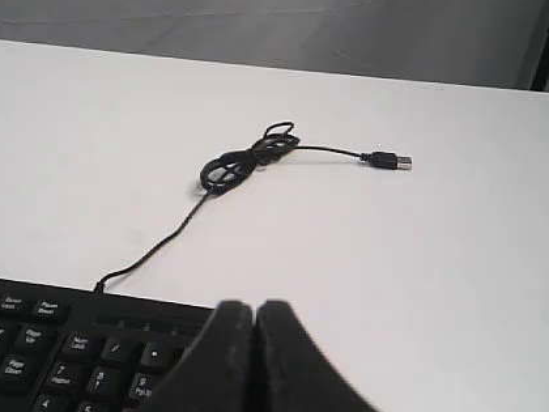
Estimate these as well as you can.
What's the z-distance of the USB plug from the camera? [centimeters]
Approximately 51.8 cm.

